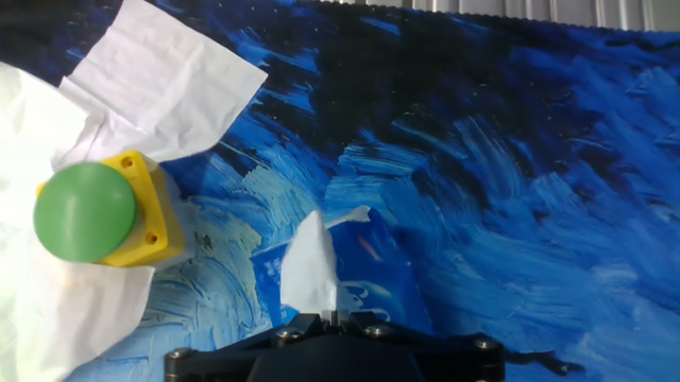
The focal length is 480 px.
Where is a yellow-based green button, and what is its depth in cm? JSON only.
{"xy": [86, 205], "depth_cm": 27.8}
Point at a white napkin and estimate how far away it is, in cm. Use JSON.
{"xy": [159, 89], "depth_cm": 38.6}
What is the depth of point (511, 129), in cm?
37.5
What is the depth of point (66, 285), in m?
0.29
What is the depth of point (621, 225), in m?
0.36
